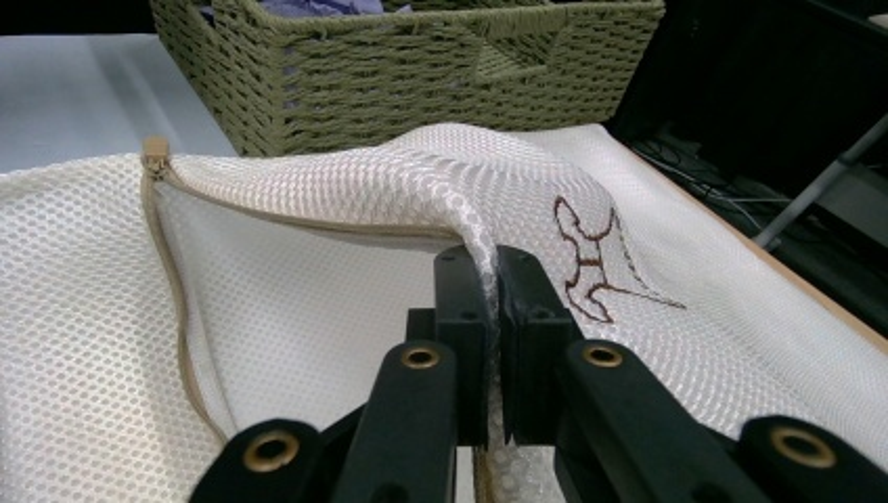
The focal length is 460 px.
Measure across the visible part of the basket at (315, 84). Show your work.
Actual size ≈ 39.1 cm
Opposite edges: (189, 78), (629, 78)
Size in the image = 629 − 189 = 440 px
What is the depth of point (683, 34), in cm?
166.8
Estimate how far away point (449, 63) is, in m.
0.31
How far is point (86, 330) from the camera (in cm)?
21.2
